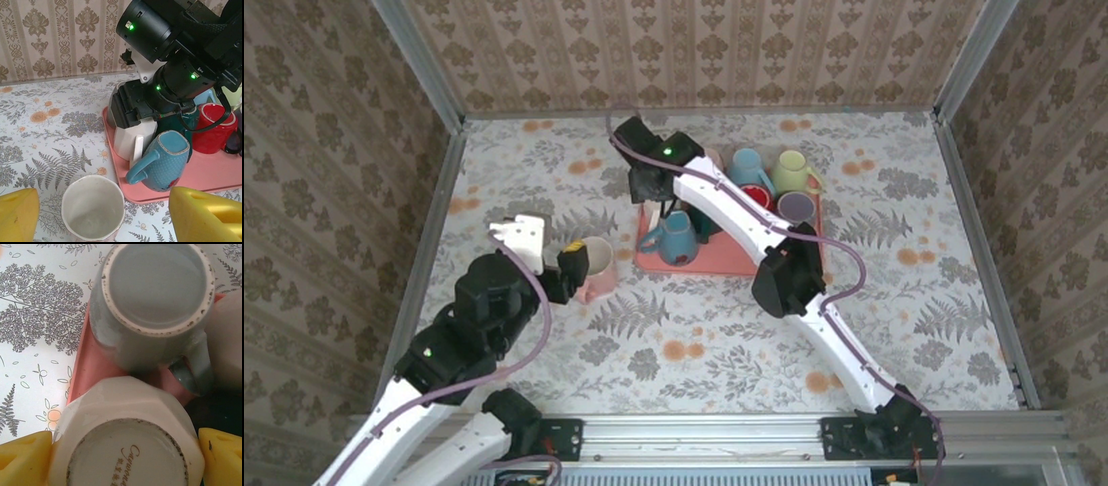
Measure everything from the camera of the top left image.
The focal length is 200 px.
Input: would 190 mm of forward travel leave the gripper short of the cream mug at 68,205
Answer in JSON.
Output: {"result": false}
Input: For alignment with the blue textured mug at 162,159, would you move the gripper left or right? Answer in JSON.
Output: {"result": "right"}
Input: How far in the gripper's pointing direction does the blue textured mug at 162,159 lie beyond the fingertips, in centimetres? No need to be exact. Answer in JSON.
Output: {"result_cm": 20}
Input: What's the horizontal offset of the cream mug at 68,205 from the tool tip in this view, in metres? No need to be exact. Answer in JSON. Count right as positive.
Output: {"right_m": -0.04}
